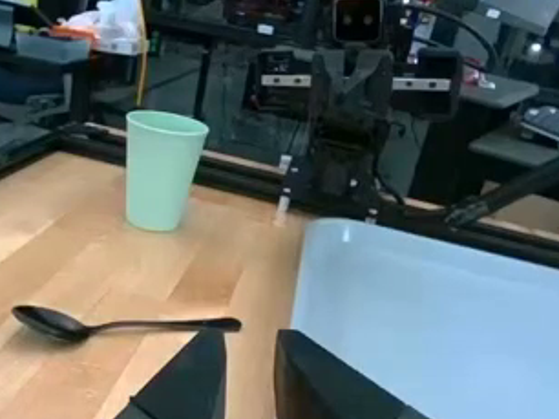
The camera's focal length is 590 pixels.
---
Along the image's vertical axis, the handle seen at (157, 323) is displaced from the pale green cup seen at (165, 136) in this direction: down.
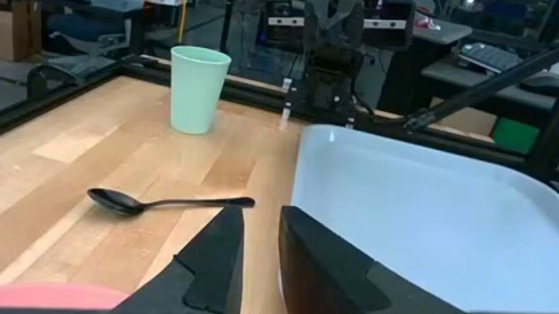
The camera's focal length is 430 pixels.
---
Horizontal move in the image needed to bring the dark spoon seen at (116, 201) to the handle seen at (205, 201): right.
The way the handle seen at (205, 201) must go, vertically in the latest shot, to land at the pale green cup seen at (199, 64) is up.
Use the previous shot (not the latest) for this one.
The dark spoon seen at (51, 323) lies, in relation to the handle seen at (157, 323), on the left side of it in the image.
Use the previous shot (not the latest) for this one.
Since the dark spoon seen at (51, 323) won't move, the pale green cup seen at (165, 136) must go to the left in the image to meet it.
